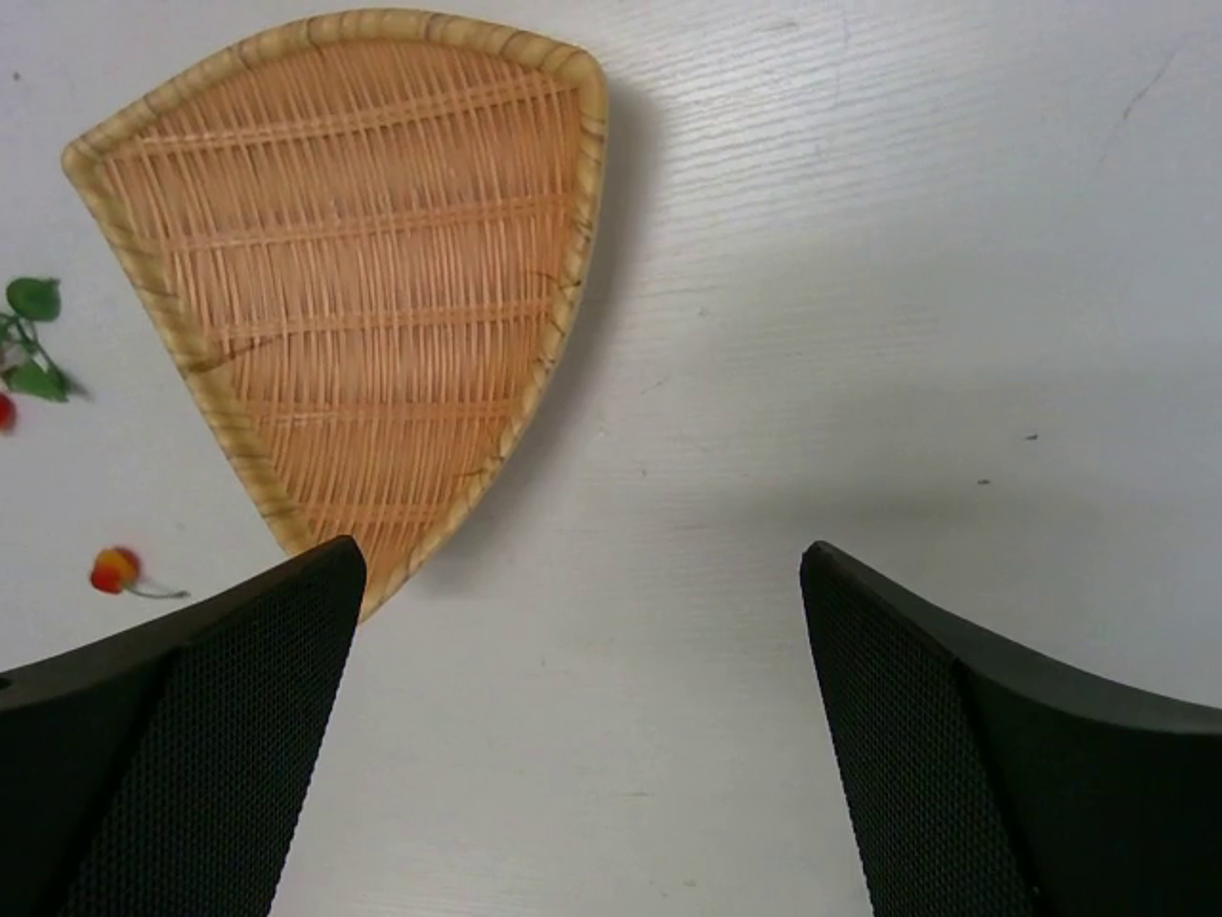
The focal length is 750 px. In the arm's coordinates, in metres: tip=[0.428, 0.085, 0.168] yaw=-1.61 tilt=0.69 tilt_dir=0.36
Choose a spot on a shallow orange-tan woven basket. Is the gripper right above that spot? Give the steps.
Shallow orange-tan woven basket: at (346, 211)
Going straight down, the gripper lands at: (715, 417)
Offset right in the picture ≈ -0.152 m
Offset up in the picture ≈ 0.077 m
Picture right, in the arm's axes = (cos(yaw), sin(yaw)) = (cos(-1.61), sin(-1.61)) = (-0.039, -0.999)
Picture up, in the arm's axes = (-sin(yaw), cos(yaw)) = (0.999, -0.039)
Move = offset right × picture right + offset up × picture up = -0.152 × (-0.039, -0.999) + 0.077 × (0.999, -0.039) = (0.083, 0.149) m
Goal = tip + move = (0.428, 0.085) + (0.083, 0.149) = (0.511, 0.234) m
Distance to move = √(0.083² + 0.149²) = 0.171 m
Lined up (within 0.02 m)? 0.171 ≥ 0.02, so no
